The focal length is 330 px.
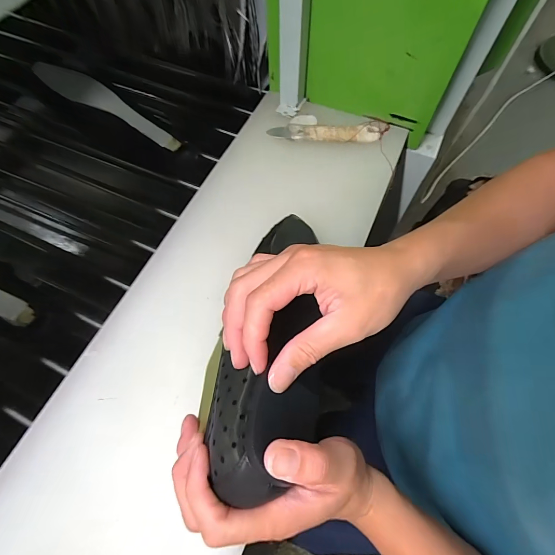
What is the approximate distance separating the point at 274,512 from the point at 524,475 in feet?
0.54

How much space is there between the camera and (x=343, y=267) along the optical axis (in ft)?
0.75

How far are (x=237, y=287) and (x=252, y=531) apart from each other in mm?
162

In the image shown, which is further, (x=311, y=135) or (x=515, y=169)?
(x=311, y=135)

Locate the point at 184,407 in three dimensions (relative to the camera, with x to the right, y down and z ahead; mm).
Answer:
(-98, 138, 344)

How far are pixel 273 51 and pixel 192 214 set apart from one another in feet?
0.90

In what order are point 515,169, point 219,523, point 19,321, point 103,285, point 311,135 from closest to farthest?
point 219,523 → point 515,169 → point 19,321 → point 311,135 → point 103,285

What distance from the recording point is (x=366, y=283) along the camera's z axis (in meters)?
0.23

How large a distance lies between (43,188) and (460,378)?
93.7cm

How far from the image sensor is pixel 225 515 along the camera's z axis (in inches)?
8.15

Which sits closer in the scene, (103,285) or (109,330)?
(109,330)

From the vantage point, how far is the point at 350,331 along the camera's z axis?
0.757 ft

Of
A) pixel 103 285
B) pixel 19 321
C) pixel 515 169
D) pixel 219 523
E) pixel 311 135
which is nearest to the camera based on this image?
pixel 219 523

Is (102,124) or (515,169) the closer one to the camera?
(515,169)

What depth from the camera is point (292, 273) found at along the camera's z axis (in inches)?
8.90

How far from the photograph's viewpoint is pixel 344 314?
0.23 m

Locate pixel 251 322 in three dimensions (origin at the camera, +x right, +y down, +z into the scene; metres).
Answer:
(-0.018, 0.031, 0.221)

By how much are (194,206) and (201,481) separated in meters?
0.34

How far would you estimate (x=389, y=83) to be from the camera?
45.8cm

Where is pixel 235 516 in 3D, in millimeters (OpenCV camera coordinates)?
(-27, 153, 209)

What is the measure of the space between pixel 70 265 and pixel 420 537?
820 millimetres

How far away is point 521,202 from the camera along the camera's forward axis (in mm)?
298

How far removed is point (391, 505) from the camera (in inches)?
10.40
